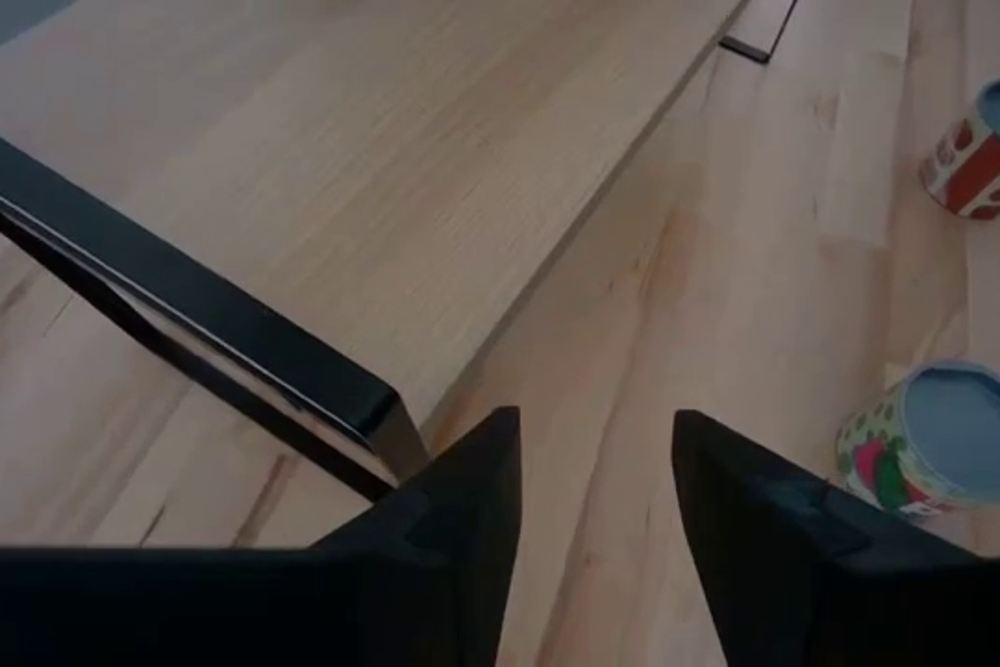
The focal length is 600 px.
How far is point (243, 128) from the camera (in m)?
0.188
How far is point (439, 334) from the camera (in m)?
0.161
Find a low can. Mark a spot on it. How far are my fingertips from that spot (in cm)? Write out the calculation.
Where the fingertips would meet: at (609, 445), depth ≈ 11.0 cm
Low can: at (943, 451), depth ≈ 25.8 cm
Forward = object depth - fingertip depth = 25.8 - 11.0 = 14.8 cm
Right of the fingertips ≈ 15.9 cm
Down from the fingertips ≈ 2.9 cm
Total distance = sqrt(forward^2 + right^2 + down^2) = sqrt(14.8^2 + 15.9^2 + 2.9^2) = 21.9 cm
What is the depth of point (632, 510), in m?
0.288
